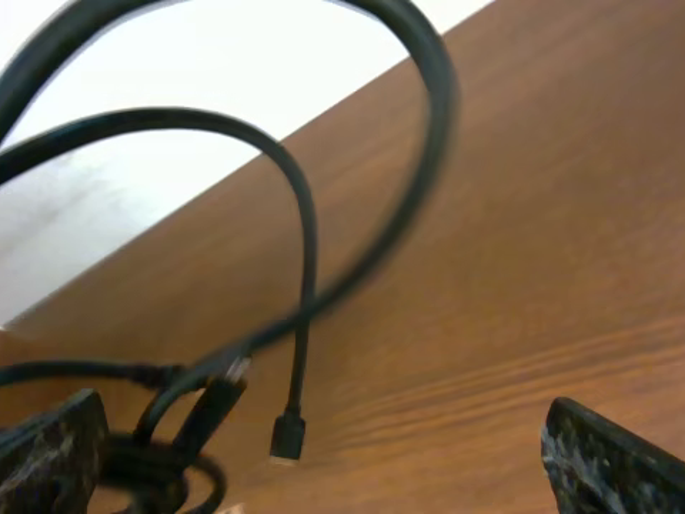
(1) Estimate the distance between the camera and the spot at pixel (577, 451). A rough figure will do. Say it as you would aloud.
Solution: Eighty-four millimetres
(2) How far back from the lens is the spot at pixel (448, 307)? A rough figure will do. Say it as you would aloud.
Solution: Four hundred twenty-two millimetres
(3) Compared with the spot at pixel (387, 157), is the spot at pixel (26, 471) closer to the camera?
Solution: Yep
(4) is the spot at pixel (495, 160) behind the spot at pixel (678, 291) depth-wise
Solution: Yep
